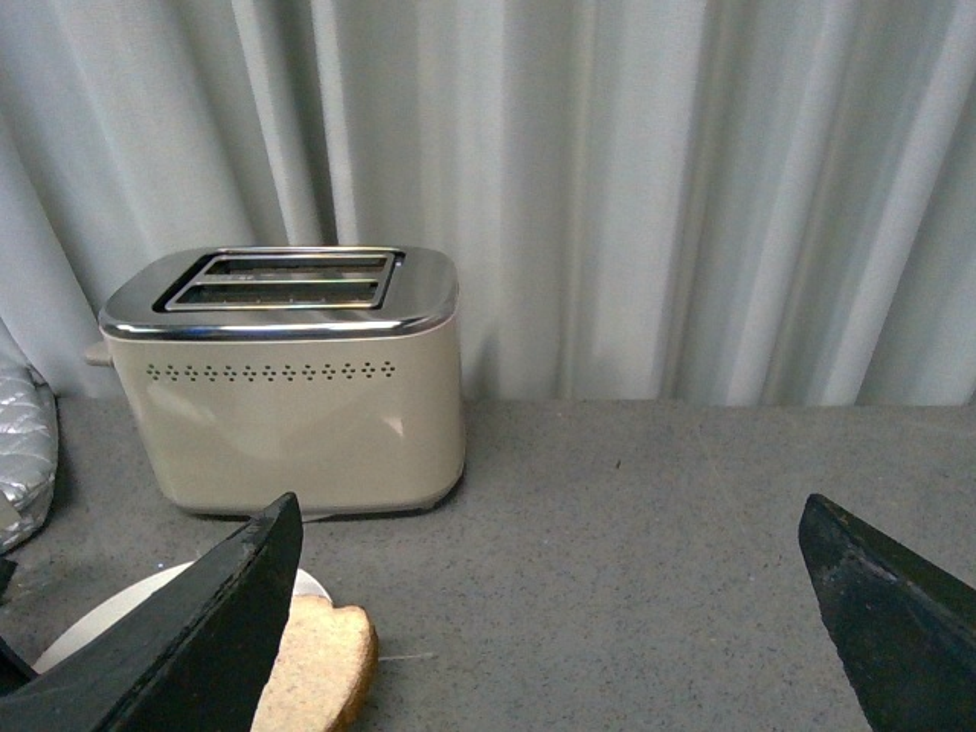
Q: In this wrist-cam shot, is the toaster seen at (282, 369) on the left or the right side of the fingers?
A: The toaster seen at (282, 369)? left.
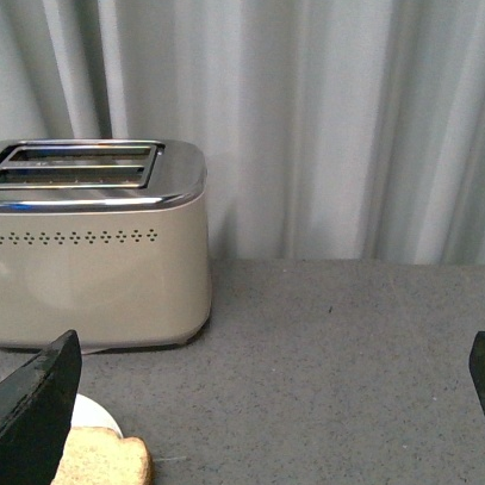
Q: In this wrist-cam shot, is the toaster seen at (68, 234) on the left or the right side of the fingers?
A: The toaster seen at (68, 234)? left.
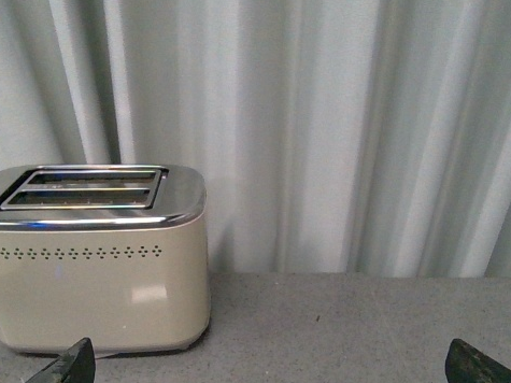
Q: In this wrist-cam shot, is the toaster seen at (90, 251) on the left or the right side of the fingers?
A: The toaster seen at (90, 251)? left.
